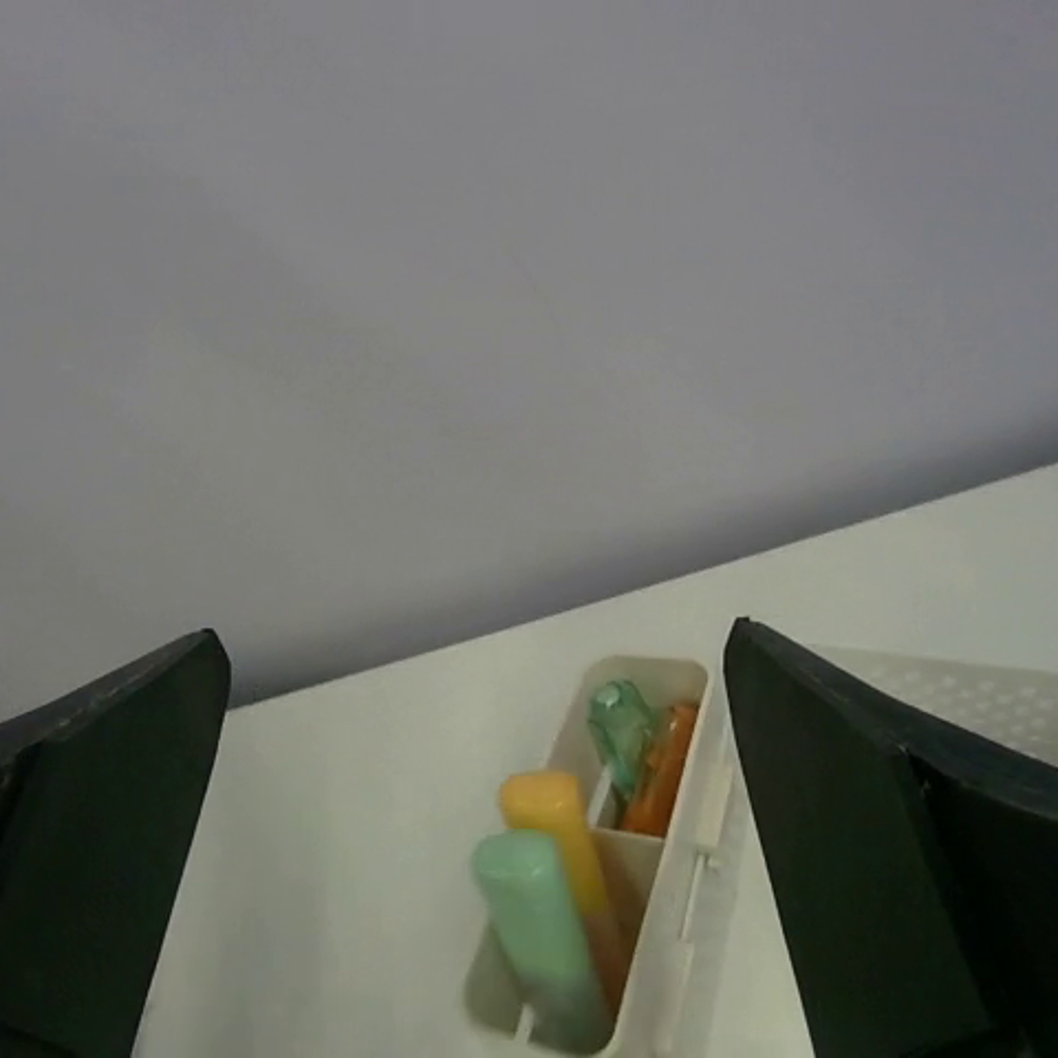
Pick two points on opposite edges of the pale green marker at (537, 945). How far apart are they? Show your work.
True span ≈ 2.1 cm
Edges: (507, 955), (583, 930)
Apparent span = √((583 - 507)² + (955 - 930)²) = 80 px
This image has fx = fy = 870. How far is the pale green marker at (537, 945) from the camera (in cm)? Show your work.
Depth = focal length × true span / apparent span = 870 × 2.1 / 80 = 22.8 cm
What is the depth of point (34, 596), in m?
0.475
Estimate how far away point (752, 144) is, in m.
0.348
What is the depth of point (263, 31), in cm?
30.1
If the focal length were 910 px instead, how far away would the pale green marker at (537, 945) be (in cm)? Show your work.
Depth = focal length × true span / apparent span = 910 × 2.1 / 80 = 23.9 cm
